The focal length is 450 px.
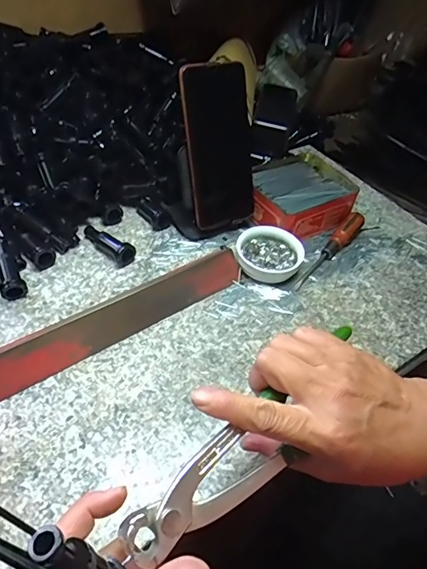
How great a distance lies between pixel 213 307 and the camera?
455mm

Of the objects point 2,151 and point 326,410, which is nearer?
point 326,410

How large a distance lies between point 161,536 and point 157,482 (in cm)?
10.4

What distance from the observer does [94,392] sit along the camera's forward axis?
0.376 m

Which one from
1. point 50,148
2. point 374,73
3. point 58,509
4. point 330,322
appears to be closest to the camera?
point 58,509

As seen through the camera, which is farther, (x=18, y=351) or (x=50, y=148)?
(x=50, y=148)

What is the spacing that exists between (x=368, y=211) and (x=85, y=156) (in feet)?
1.237

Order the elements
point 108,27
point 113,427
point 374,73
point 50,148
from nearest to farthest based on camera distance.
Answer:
1. point 113,427
2. point 50,148
3. point 108,27
4. point 374,73

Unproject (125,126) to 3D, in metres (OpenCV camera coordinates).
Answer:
(-0.112, -0.201, 0.572)

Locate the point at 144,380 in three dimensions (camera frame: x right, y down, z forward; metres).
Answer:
(-0.059, 0.083, 0.389)

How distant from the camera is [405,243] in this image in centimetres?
56.8

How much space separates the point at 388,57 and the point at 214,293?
0.689 m

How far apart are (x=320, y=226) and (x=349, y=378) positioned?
1.038 feet

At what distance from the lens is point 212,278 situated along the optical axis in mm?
473

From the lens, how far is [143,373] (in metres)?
0.394

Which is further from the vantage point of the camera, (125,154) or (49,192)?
(125,154)

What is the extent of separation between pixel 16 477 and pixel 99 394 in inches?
3.32

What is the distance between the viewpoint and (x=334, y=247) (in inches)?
20.70

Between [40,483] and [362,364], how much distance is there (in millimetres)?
240

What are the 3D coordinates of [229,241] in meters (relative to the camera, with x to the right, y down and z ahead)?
(0.020, -0.051, 0.534)

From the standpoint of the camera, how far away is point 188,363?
40.6 cm

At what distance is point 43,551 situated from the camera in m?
0.167

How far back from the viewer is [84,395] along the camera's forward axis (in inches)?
14.70
